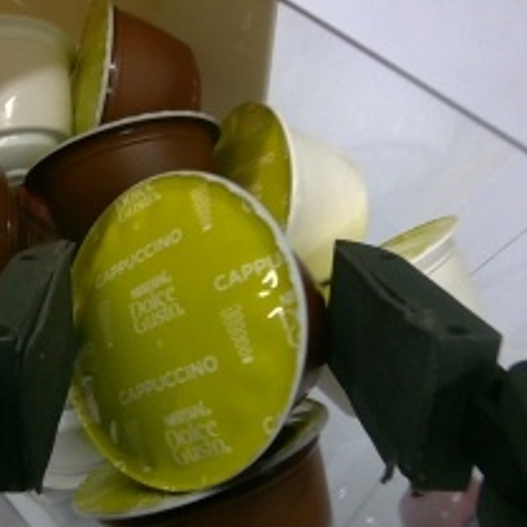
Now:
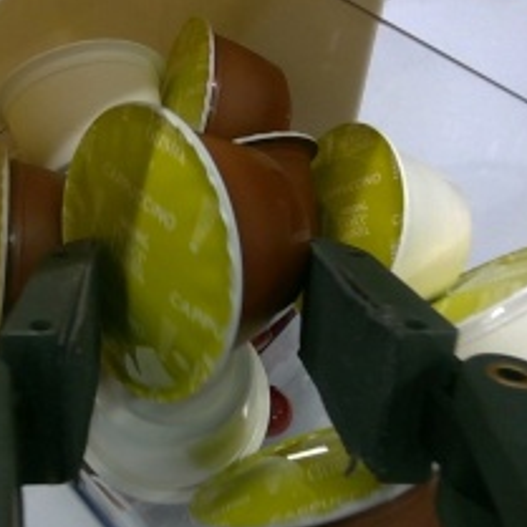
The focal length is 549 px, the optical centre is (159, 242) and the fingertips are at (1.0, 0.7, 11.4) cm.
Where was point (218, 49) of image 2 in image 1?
[117, 27]
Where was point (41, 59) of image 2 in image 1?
out of view
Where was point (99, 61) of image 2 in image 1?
out of view
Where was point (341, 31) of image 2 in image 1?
[254, 11]
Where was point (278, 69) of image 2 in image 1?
[188, 48]
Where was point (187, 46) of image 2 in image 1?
[94, 23]
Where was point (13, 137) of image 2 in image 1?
out of view
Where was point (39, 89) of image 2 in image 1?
out of view
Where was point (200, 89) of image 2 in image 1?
[99, 67]
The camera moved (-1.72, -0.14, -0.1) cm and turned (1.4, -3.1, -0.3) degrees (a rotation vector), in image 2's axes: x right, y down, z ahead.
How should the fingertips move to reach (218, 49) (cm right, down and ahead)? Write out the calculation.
Match in image 1: (117, 27)
Lens distortion: small
Corrected for the turn = (117, 27) rotated by (-1.4, 3.1, 0.3) degrees = (148, 43)
Disparity in x = 148 - 218 = -70 px
Pixels from centre = 148 - 159 = -11 px
Depth = (focal length * move right - pixels from centre * move ahead) / disparity = (549 * (-1.72) - (-11) * (-0.1)) / (-70) = (-944.28 - 1.1) / (-70) = -945.38 / (-70) = 13.5 cm
Right of the camera = (x - centre x) * depth / focal length = (218 - 159) * 13.5 / 549 = 1.5 cm
Down from the camera = (y - centre y) * depth / focal length = (49 - 242) * 13.5 / 549 = -4.7 cm
From the fingertips = (right, down, depth) - fingertips = (1.5, -4.7, 13.5) - (1.0, 0.7, 11.4) = (0.5, -5.4, 2.1) cm
Between the fingers? no
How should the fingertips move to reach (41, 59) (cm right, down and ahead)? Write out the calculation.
Match in image 1: out of view, so can't triangulate
Depth ≈ 13.9 cm
Right of the camera = (x - centre x) * depth / focal length = (41 - 159) * 13.9 / 549 = -3.0 cm
Down from the camera = (y - centre y) * depth / focal length = (59 - 242) * 13.9 / 549 = -4.6 cm
From the fingertips = (right, down, depth) - fingertips = (-3.0, -4.6, 13.9) - (1.0, 0.7, 11.4) = (-4.0, -5.3, 2.5) cm
Between the fingers? no
